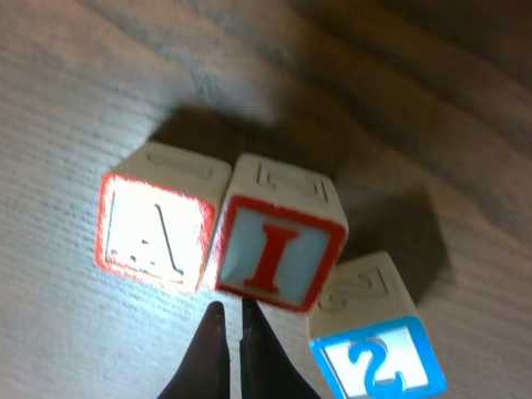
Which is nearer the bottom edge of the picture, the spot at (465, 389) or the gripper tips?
the spot at (465, 389)

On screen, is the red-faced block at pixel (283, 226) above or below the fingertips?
above

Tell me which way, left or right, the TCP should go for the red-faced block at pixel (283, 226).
right

